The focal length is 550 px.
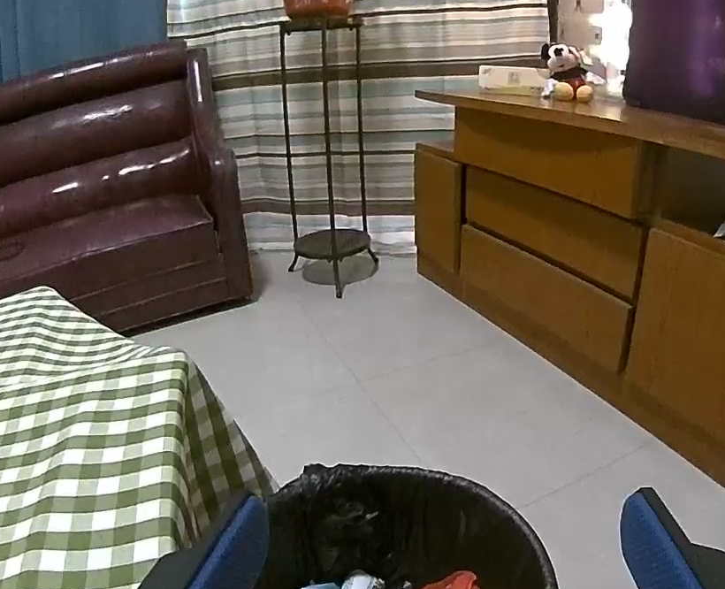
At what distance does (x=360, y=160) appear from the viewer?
6.745 feet

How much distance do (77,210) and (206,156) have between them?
1.945 feet

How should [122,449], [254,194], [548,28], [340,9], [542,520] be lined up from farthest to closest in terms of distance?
1. [254,194]
2. [548,28]
3. [340,9]
4. [542,520]
5. [122,449]

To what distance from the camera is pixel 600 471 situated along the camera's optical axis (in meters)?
1.02

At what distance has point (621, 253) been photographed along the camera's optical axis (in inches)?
42.20

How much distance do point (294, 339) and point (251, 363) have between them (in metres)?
0.17

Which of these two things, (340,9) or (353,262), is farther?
(353,262)

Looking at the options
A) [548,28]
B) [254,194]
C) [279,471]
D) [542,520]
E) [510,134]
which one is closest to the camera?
[542,520]

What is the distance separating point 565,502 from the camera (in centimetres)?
96.1

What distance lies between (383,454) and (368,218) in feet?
3.89

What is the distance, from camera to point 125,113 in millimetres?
2011

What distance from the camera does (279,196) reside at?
2245 millimetres

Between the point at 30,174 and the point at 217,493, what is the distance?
202.6 centimetres

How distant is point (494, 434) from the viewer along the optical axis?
1.18 meters

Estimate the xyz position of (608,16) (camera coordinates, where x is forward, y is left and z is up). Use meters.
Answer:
(1.529, -0.777, 0.966)

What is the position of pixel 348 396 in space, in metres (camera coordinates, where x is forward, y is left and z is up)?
(1.370, 0.037, -0.257)

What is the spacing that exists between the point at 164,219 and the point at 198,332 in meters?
0.41

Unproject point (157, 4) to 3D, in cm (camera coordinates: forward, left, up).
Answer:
(203.5, 93.3, 127.5)

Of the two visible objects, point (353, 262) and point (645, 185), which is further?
point (353, 262)

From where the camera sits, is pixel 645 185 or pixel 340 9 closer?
pixel 645 185

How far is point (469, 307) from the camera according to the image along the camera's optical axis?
1.76m

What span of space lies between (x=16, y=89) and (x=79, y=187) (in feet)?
1.81

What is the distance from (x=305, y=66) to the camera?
1984mm
